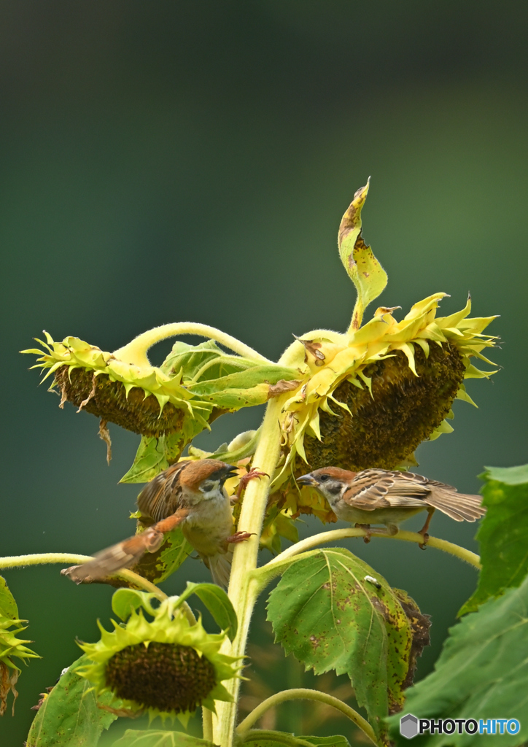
Input: Bigger in real life: the drooping sunflower head near 373,380 or the sparrow near 184,510?
Output: drooping sunflower head
Input: Tell me how far it is between the green leaf near 344,626 and the sparrow near 184,510. (Unit: millimeters) Leave out the unit.
Output: 148
